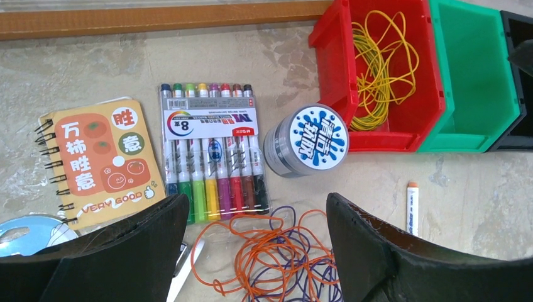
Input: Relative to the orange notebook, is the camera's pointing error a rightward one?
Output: yes
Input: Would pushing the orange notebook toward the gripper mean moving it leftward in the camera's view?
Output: no
